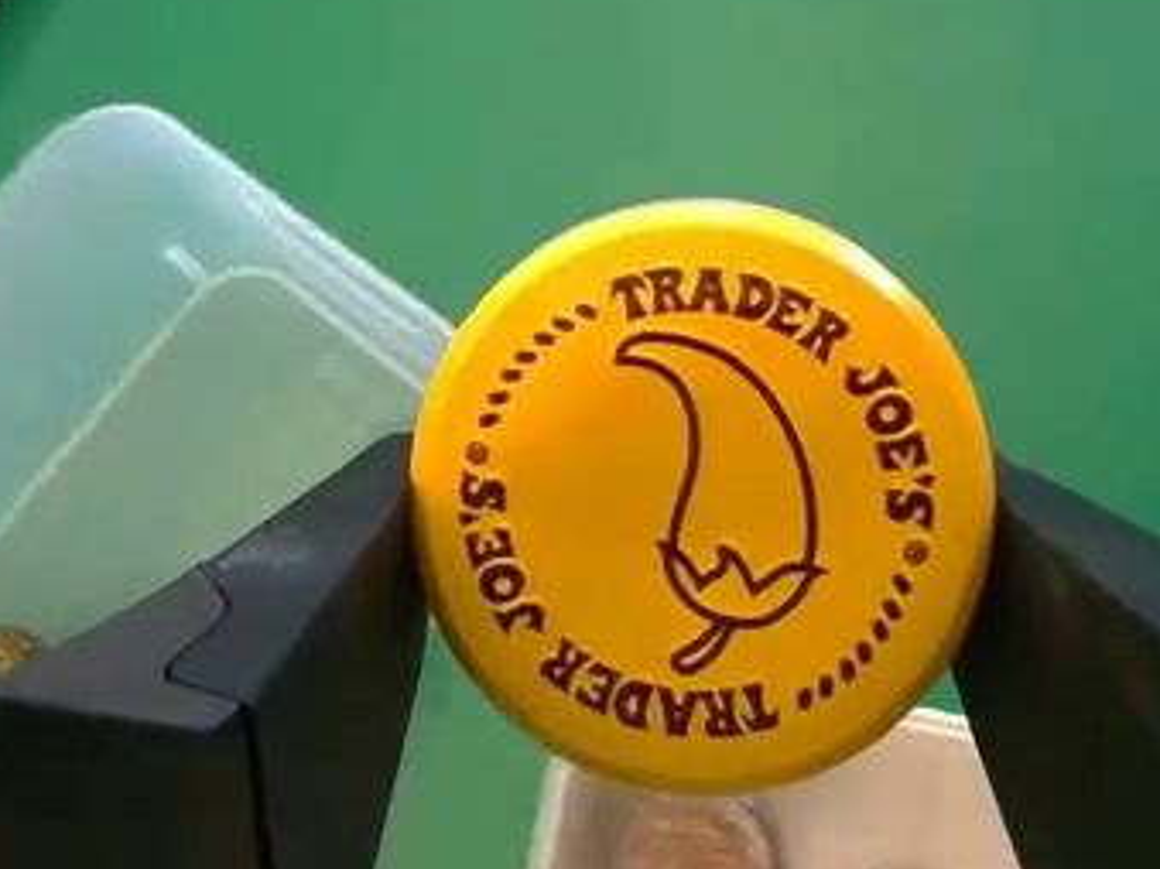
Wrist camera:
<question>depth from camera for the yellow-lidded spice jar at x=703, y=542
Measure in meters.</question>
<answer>0.088 m.</answer>
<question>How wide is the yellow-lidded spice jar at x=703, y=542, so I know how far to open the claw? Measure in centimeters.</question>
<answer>4.6 cm.</answer>
